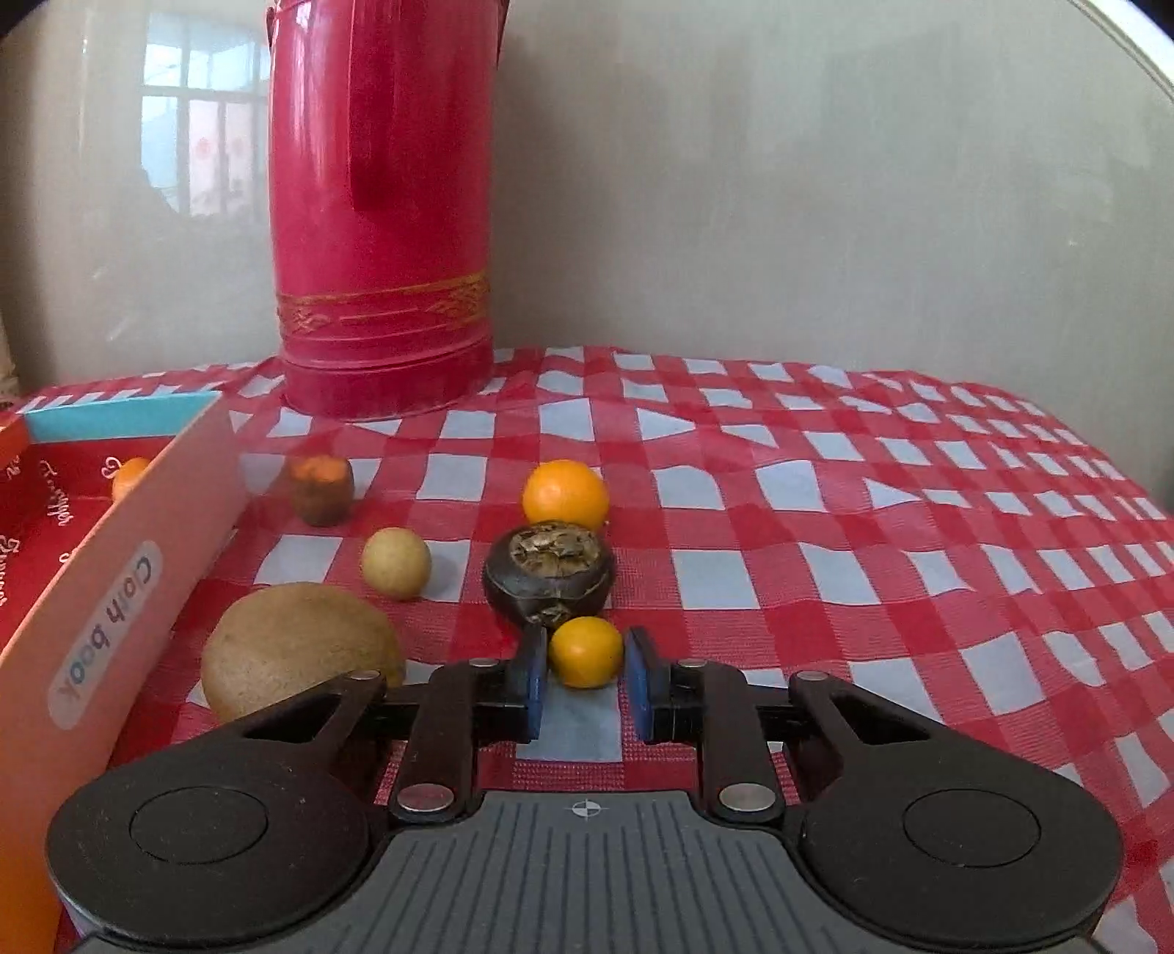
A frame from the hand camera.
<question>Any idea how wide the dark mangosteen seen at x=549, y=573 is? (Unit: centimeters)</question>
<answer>4.3 centimeters</answer>
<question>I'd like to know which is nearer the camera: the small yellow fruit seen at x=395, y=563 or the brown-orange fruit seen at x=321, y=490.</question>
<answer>The small yellow fruit</answer>
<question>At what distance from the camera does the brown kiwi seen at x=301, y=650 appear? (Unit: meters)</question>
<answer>0.120 meters</answer>
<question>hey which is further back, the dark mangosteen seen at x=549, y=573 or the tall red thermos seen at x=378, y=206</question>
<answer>The tall red thermos</answer>
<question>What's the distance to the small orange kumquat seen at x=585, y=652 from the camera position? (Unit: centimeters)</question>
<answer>15.4 centimeters</answer>
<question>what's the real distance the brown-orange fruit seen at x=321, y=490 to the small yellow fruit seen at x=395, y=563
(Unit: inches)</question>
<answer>2.5 inches</answer>
